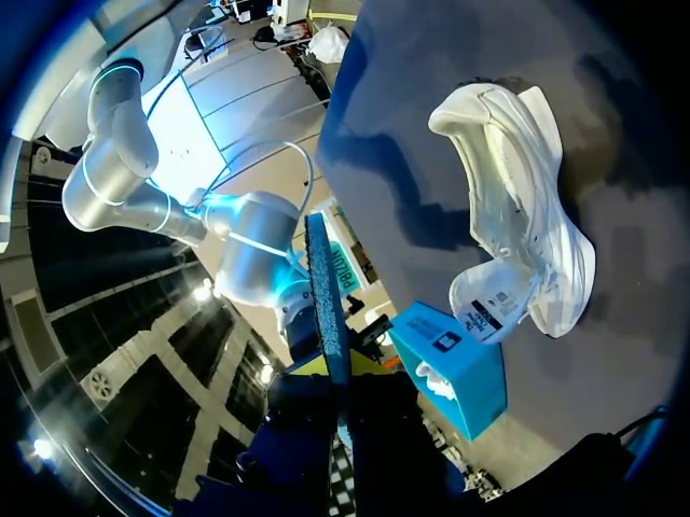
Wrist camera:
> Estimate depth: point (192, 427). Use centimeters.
~294.7 cm
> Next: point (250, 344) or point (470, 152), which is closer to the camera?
point (470, 152)
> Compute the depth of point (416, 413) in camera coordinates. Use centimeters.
~6.6 cm
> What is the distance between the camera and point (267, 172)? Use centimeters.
~190.5 cm
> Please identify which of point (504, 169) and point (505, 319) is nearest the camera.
point (505, 319)
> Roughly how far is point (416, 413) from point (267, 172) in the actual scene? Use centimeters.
~216.8 cm
